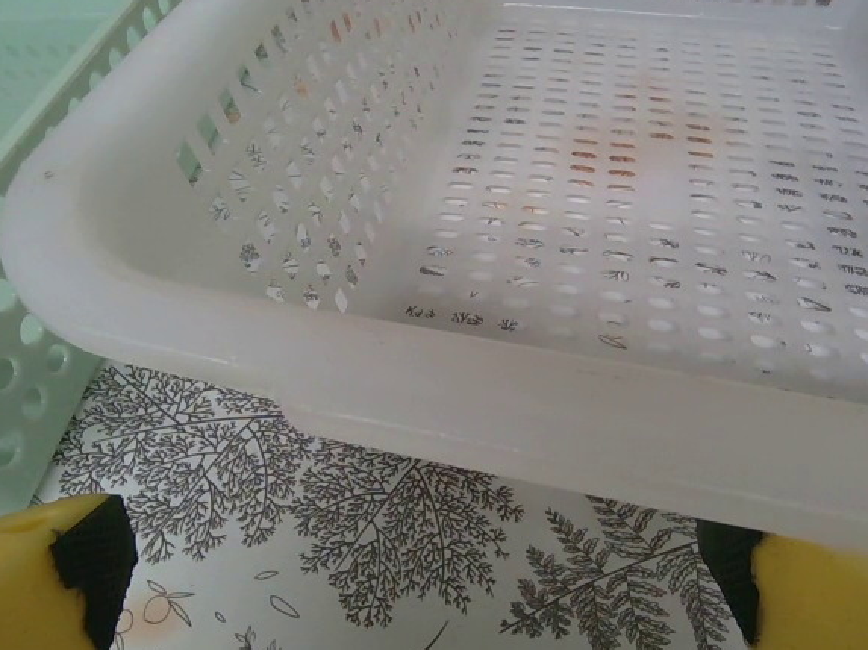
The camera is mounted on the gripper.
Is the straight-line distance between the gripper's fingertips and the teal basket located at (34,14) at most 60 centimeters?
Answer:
yes
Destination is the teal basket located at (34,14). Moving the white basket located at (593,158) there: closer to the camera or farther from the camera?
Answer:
farther
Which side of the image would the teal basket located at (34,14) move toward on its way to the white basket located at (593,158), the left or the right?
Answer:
right
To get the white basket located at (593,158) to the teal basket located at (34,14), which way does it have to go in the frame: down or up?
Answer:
up
